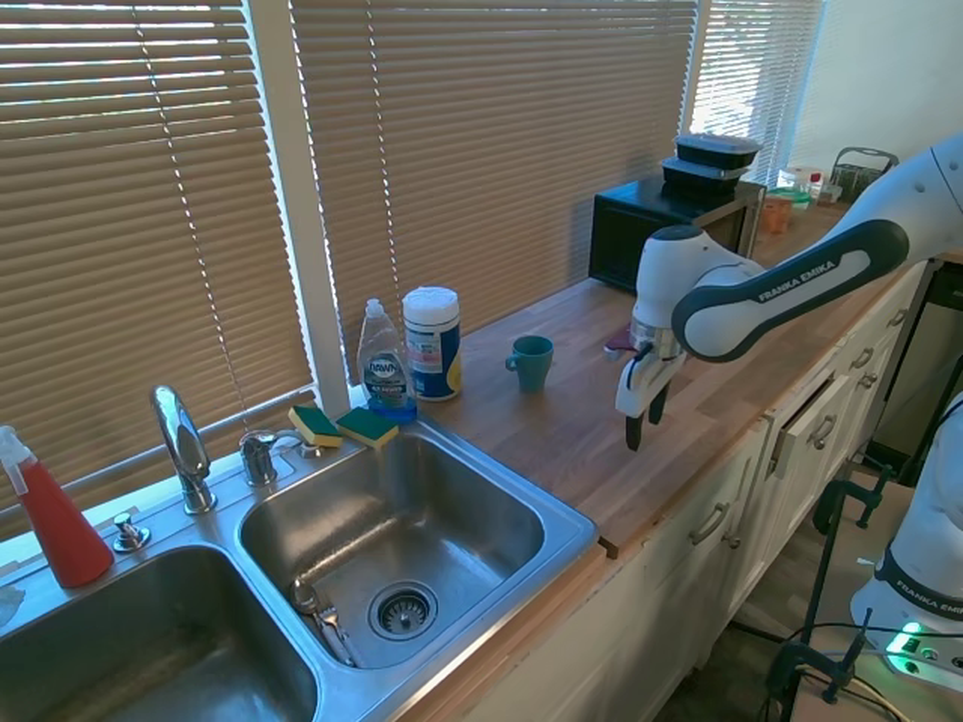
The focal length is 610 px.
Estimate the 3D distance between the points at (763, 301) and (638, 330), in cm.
20.8
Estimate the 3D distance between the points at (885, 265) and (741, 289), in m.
0.141
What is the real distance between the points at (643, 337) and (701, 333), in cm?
14.7
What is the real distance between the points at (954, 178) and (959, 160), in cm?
1.8
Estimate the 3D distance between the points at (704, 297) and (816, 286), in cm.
11.7
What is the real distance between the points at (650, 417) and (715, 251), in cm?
33.2
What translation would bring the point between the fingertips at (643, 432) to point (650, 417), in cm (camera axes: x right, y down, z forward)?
2.0, -2.2, 2.7
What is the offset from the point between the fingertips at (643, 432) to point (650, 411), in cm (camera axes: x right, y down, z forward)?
1.9, -3.3, 2.2
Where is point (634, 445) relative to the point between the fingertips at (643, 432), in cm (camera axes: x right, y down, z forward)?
-2.5, 1.7, -3.8
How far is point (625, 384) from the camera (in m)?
0.861
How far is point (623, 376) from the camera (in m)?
0.860
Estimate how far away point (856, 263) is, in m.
0.642
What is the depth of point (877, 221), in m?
0.629
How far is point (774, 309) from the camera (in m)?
0.691
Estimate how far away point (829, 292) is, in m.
0.661
